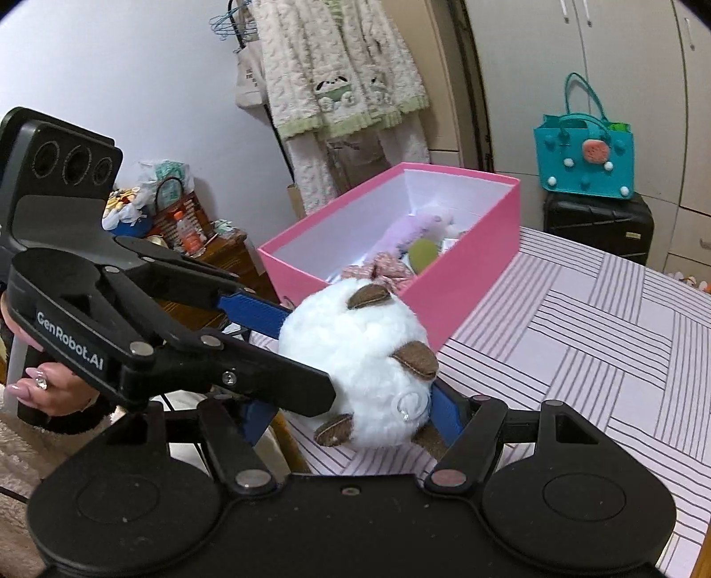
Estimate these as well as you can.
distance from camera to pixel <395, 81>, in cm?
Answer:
Around 95.0 cm.
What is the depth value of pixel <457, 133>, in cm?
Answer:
Estimated at 112.0 cm.
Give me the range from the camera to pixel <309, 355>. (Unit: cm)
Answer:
It's 12.8 cm away.
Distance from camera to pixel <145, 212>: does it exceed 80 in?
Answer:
No
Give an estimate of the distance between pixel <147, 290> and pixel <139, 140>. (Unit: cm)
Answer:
133.1 cm
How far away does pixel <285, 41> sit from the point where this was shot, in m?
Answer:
0.705 m.
